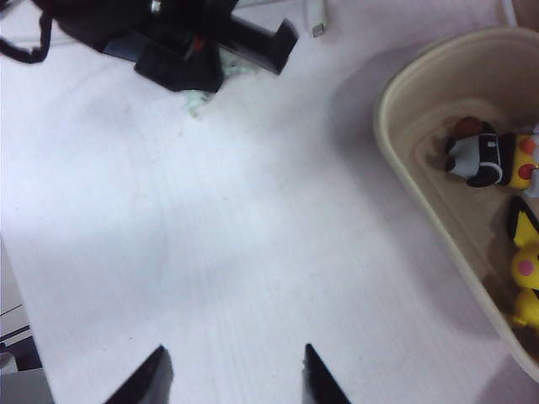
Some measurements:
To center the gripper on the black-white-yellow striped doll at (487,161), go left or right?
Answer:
Should be right.
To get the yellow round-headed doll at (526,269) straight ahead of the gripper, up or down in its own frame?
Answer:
You'd move down.
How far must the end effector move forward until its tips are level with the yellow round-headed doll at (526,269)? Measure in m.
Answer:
Around 0.096 m to go.
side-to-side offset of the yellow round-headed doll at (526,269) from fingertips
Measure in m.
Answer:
My estimate is 0.141 m right.
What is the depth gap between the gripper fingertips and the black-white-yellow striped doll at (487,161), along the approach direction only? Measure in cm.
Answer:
About 13.4 cm.
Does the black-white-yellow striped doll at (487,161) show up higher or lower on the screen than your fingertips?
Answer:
In the image, the black-white-yellow striped doll at (487,161) appears higher than the fingertips.
